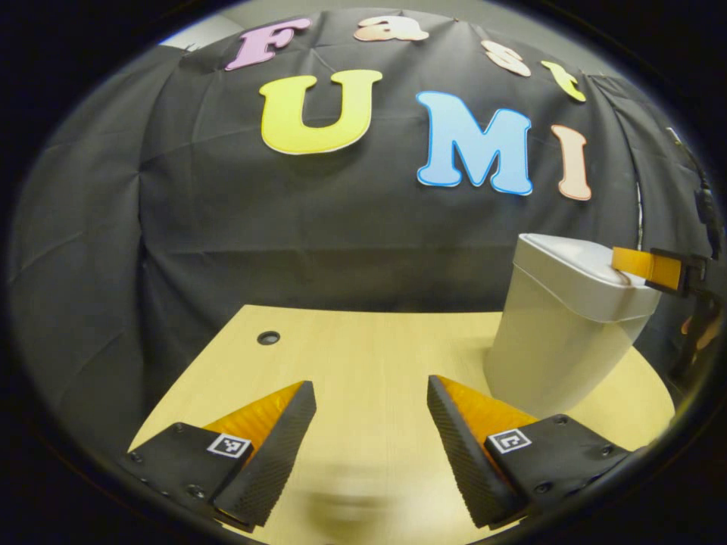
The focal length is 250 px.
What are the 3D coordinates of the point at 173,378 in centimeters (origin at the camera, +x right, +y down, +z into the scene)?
(-91.0, 56.5, 77.9)

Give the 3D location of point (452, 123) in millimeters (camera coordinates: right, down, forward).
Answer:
(241, -463, 507)

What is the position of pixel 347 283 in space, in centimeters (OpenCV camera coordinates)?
(-4.3, 3.5, 67.4)

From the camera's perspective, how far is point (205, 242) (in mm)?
634

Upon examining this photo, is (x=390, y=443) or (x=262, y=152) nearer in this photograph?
(x=390, y=443)

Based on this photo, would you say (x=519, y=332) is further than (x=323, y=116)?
No

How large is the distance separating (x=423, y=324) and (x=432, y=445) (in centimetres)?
36.7

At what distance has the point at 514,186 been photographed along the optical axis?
1.876 ft

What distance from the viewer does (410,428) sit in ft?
0.985

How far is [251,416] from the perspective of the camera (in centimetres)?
8.7

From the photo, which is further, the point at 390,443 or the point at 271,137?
the point at 271,137

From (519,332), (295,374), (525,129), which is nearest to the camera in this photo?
(519,332)

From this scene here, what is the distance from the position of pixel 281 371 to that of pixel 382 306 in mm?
371

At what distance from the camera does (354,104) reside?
0.497 meters

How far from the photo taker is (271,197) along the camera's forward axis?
0.592m

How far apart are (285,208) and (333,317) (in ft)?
1.166

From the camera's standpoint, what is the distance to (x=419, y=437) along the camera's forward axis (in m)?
0.280

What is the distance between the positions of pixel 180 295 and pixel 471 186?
1035 millimetres

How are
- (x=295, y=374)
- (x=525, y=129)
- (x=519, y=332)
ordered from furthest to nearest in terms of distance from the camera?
1. (x=525, y=129)
2. (x=295, y=374)
3. (x=519, y=332)

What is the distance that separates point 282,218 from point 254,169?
18.5cm

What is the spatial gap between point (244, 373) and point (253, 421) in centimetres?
39.7

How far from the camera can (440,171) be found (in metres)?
0.561

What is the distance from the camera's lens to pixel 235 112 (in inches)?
19.31
